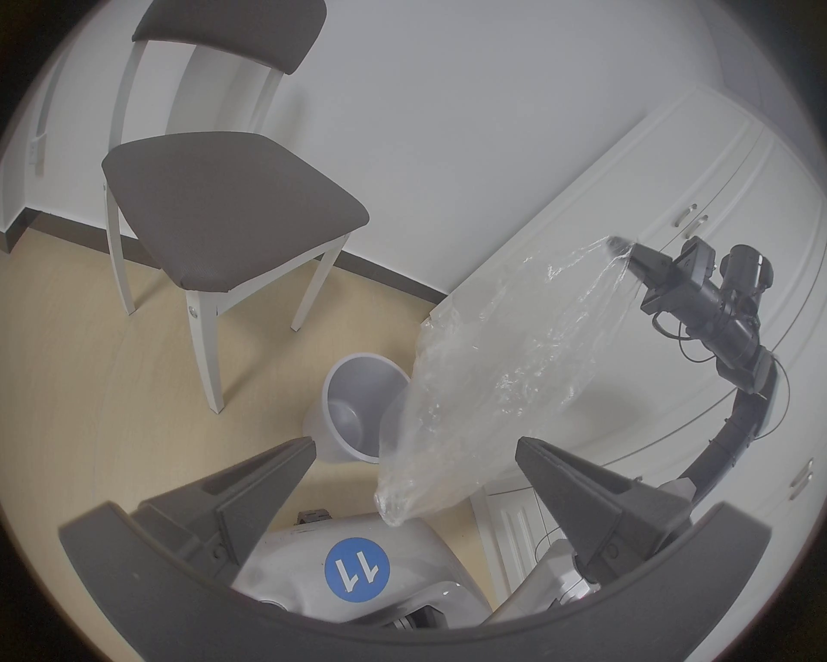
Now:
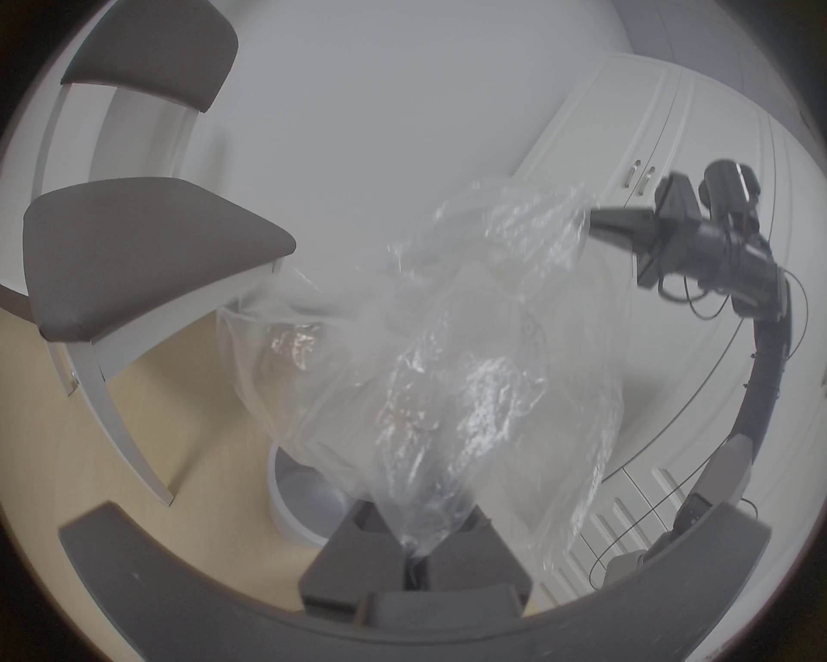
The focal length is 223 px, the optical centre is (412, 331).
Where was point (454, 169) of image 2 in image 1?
[519, 159]
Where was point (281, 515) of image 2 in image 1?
[326, 427]
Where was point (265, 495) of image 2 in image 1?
[300, 415]
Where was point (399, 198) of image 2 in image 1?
[461, 178]
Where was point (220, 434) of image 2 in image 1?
[271, 360]
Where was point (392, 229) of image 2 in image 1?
[449, 205]
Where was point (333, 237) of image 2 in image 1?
[393, 203]
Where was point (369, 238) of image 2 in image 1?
[426, 210]
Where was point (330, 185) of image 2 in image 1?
[399, 155]
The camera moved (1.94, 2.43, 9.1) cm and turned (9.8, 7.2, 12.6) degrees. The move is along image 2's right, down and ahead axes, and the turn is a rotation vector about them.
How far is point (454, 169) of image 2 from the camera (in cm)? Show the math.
In image 1: (519, 159)
Lens distortion: too large to triangulate
Depth by eye ≈ 76.1 cm
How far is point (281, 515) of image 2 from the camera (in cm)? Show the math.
In image 1: (326, 427)
Lens distortion: too large to triangulate
Depth by eye ≈ 19.3 cm
